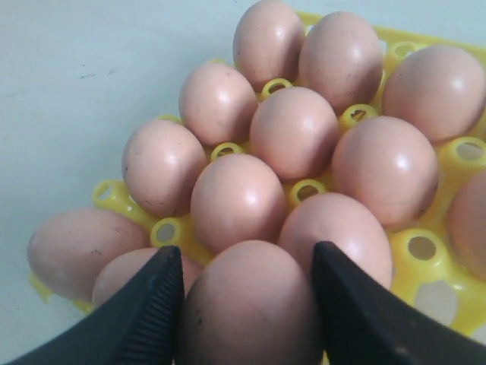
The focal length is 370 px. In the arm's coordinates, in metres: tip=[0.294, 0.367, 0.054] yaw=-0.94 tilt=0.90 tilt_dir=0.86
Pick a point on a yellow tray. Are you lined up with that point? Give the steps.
Yellow tray: pixel (114, 193)
Where the gripper would land if it went straight down: (246, 272)
Offset right in the picture ≈ -0.078 m
Offset up in the picture ≈ 0.052 m
Picture right, in the arm's axes = (cos(yaw), sin(yaw)) = (cos(-0.94), sin(-0.94)) = (0.590, -0.808)
Picture up, in the arm's axes = (-sin(yaw), cos(yaw)) = (0.808, 0.590)
Move = offset right × picture right + offset up × picture up = -0.078 × (0.590, -0.808) + 0.052 × (0.808, 0.590) = (-0.004, 0.094) m
Goal = tip + move = (0.294, 0.367) + (-0.004, 0.094) = (0.290, 0.461) m
Distance to move = √((-0.004)² + 0.094²) = 0.094 m
Lined up (within 0.02 m)? 0.094 ≥ 0.02, so no
